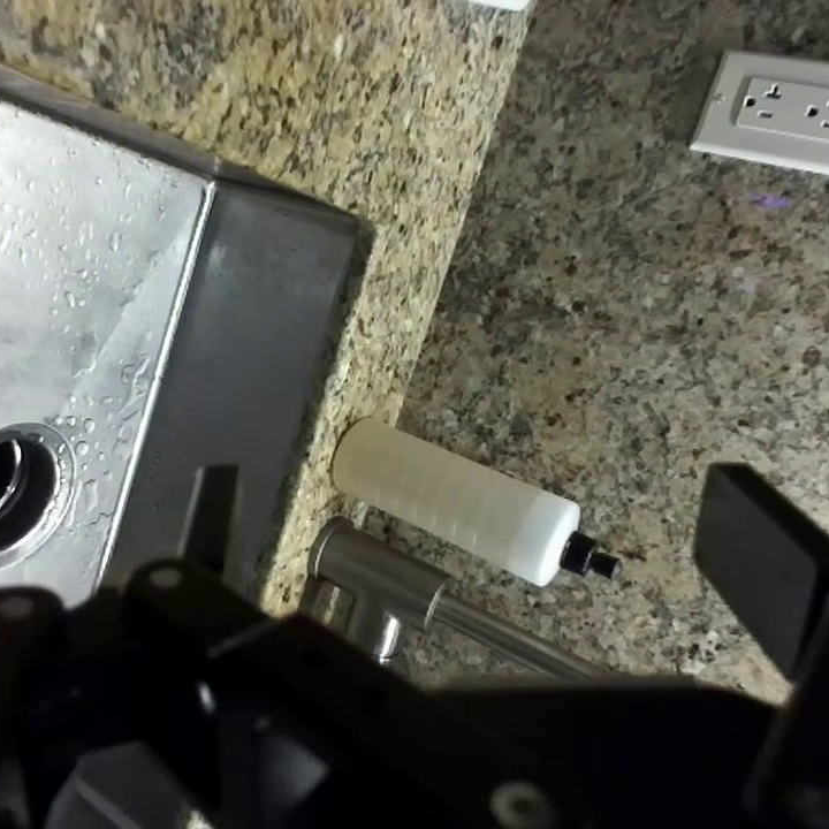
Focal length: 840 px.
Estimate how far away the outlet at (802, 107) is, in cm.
53.7
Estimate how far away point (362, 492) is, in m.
0.636
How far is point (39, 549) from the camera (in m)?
0.647
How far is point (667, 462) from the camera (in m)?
0.602
